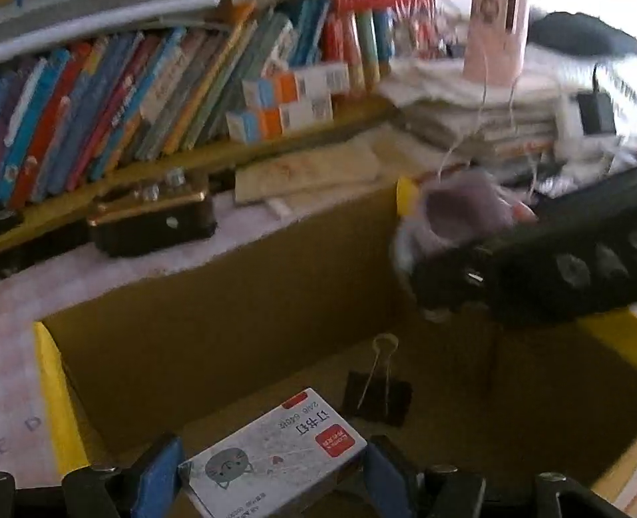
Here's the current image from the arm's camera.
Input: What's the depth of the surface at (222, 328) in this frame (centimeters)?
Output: Close to 29 centimeters.
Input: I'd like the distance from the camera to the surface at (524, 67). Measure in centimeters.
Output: About 65 centimeters from the camera.
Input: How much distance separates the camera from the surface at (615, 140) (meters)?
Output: Looks like 0.59 meters.
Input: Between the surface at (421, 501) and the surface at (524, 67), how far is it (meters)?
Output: Somewhere around 0.71 meters.
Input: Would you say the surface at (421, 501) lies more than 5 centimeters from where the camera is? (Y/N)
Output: Y
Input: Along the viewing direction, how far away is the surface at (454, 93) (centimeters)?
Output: The camera is 62 centimeters from the surface at (454, 93).
